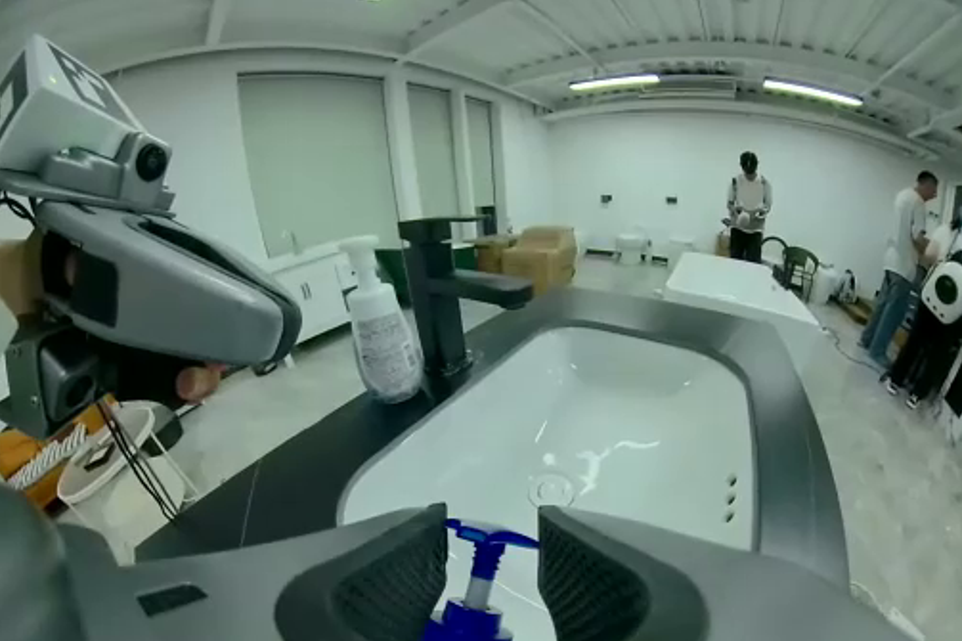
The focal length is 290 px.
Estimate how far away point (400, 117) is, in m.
2.548
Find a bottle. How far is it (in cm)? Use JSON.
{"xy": [385, 351], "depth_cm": 28.3}
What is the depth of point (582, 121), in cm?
386.4
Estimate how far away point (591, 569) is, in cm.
7.1
